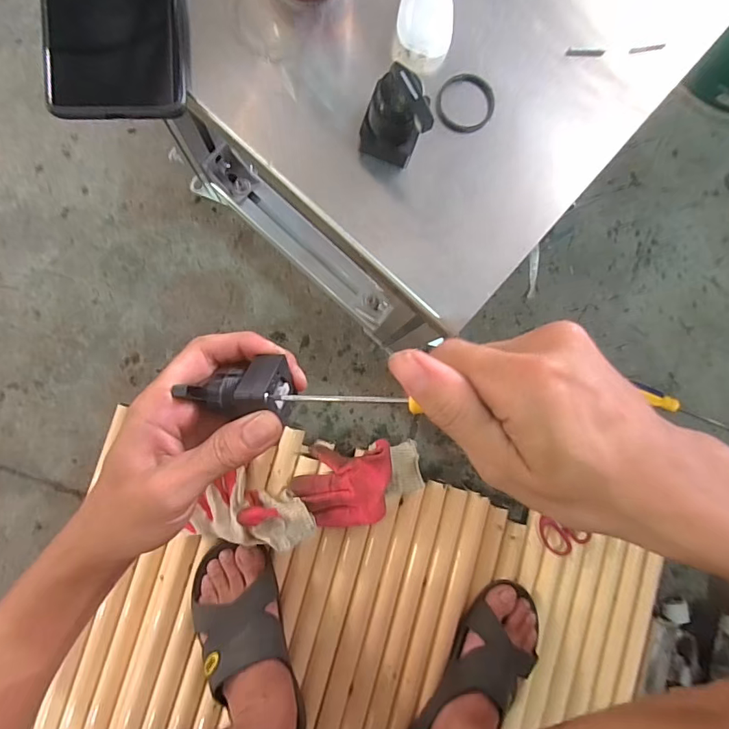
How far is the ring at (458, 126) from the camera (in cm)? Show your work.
Endpoints: (465, 73), (465, 134)
Real size ≈ 3.7 cm
Apparent size = 134 - 73 = 61 px
Focal length ≈ 450 px
Depth = focal length * real size / apparent size = 450 * 3.7 / 61 = 27.3 cm
